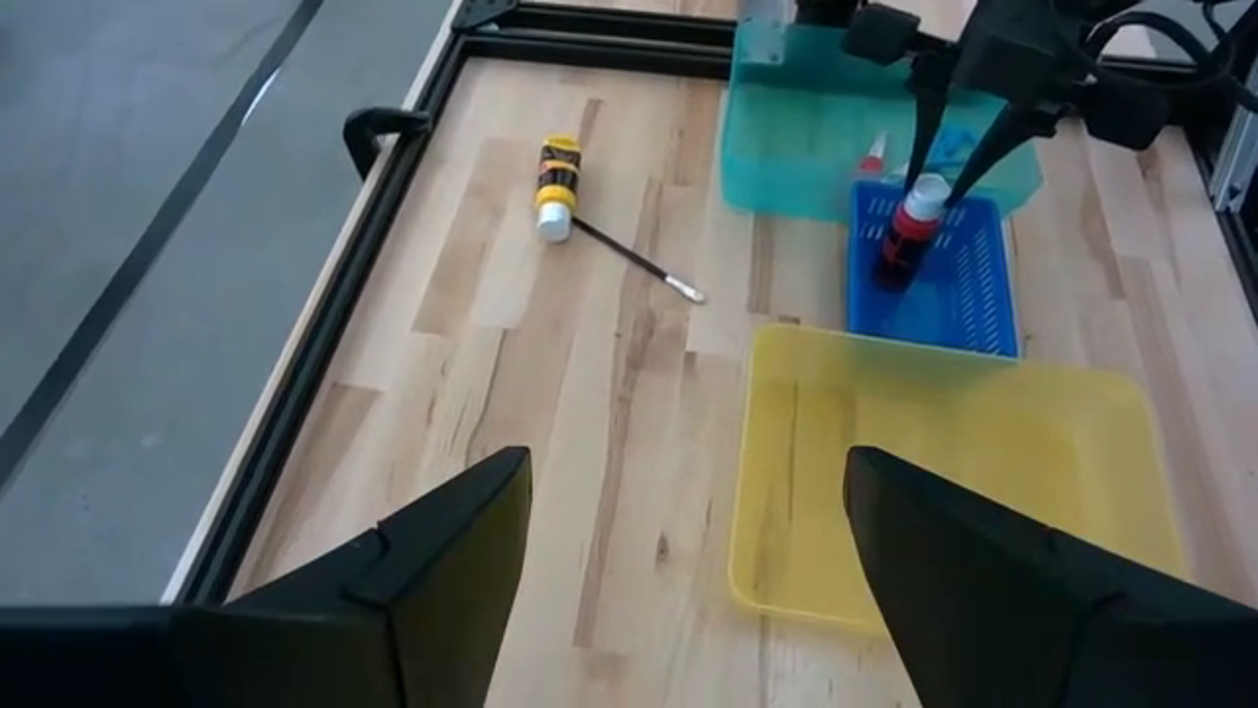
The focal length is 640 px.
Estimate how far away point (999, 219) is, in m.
0.487
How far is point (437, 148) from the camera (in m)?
0.608
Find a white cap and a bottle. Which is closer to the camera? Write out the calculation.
White cap: pixel (928, 195), depth ≈ 44.3 cm
Bottle: pixel (561, 150), depth ≈ 56.4 cm
Compare the depths: 44.3 < 56.4
Closer: white cap
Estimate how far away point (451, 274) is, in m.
0.537
